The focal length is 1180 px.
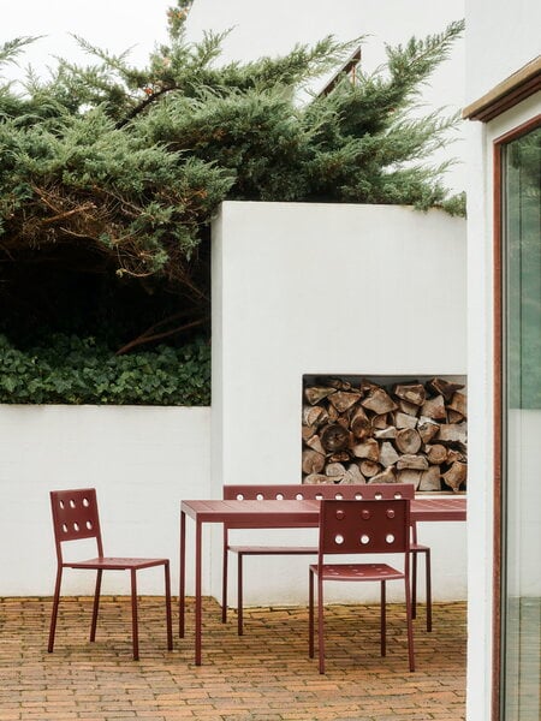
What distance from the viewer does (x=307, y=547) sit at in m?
9.09

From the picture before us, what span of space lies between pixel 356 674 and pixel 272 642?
41.1 inches

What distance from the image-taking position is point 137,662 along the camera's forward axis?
23.5 ft

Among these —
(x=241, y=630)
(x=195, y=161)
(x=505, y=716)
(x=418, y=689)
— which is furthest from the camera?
(x=195, y=161)

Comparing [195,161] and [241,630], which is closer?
[241,630]

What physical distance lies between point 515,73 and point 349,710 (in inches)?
131

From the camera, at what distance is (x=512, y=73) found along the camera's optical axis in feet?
15.1

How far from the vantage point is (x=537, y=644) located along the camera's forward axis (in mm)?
4371

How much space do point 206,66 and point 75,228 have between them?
2112mm

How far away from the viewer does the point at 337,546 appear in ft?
22.8

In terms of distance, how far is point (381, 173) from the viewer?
1036 centimetres

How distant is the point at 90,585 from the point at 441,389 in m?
3.25

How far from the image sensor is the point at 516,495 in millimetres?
4602

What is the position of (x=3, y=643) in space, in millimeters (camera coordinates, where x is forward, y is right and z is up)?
(7707, -1740, -1842)

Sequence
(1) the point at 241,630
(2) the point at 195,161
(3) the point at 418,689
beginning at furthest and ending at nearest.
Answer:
1. (2) the point at 195,161
2. (1) the point at 241,630
3. (3) the point at 418,689

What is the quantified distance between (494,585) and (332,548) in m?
2.25

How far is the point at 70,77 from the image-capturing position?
10367 millimetres

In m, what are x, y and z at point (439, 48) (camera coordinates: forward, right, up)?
(10.15, 1.45, 2.67)

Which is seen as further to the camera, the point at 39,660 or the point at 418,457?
the point at 418,457

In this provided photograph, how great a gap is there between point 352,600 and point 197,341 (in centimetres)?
259

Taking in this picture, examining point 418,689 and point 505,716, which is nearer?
point 505,716

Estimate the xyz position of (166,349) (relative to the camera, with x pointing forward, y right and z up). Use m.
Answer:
(10.18, -0.89, 0.10)

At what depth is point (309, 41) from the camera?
14.8 meters
